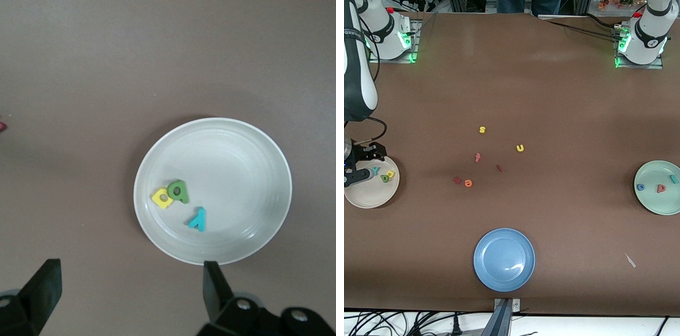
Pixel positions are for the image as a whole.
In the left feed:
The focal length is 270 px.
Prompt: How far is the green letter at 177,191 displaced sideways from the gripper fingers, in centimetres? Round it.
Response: Just about 5 cm right.

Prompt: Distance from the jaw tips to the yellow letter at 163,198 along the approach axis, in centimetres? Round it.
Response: The yellow letter at 163,198 is 20 cm ahead.

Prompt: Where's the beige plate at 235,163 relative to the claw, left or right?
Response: Should be right.

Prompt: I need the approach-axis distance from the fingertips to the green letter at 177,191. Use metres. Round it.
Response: I'd say 0.20 m.

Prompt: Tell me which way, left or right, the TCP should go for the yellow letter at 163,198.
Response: Right, I think.

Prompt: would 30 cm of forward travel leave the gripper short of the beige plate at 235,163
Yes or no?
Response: no

